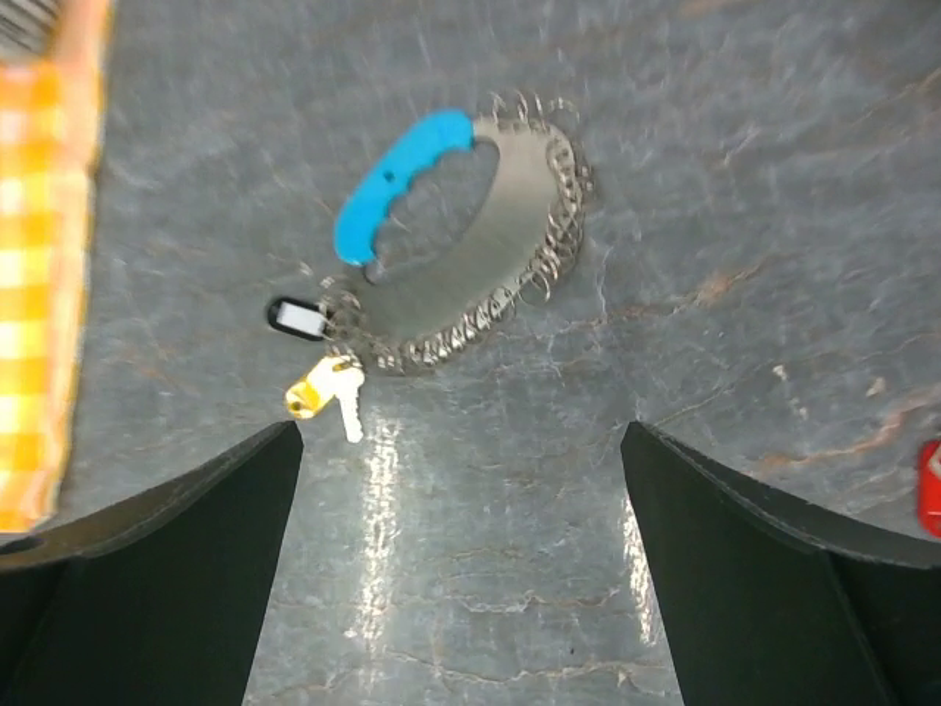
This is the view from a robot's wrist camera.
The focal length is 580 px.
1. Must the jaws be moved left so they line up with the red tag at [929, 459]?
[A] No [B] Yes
A
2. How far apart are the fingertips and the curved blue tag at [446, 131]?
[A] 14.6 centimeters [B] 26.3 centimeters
B
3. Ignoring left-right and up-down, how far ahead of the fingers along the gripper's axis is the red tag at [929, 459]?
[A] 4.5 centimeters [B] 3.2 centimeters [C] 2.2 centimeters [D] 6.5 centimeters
D
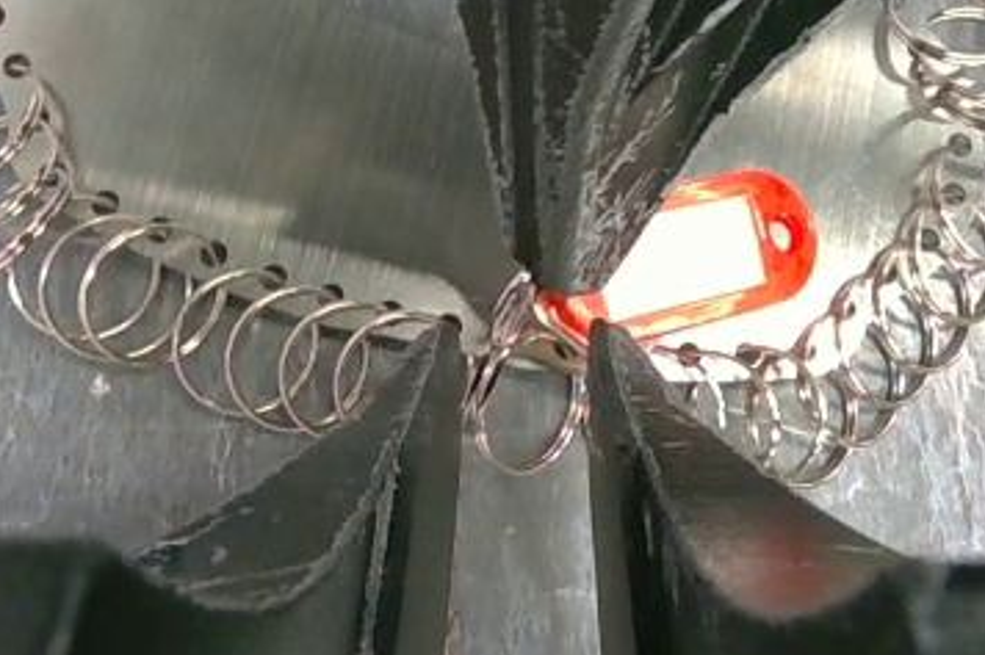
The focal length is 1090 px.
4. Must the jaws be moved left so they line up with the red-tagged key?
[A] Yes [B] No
B
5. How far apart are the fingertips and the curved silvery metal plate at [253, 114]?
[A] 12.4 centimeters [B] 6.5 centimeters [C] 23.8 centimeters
B
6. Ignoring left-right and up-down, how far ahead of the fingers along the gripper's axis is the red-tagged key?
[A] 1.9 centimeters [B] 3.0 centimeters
B
